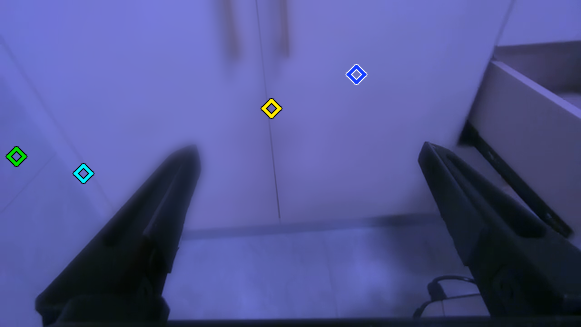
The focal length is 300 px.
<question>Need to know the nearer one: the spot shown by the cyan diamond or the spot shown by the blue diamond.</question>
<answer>the spot shown by the blue diamond</answer>
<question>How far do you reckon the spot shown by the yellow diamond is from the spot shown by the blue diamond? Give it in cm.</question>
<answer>17.5 cm</answer>
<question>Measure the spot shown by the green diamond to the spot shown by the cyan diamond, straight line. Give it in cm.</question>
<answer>14.3 cm</answer>
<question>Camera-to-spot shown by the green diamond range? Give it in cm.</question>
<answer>55.0 cm</answer>
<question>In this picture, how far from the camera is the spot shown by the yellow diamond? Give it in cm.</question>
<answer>59.2 cm</answer>
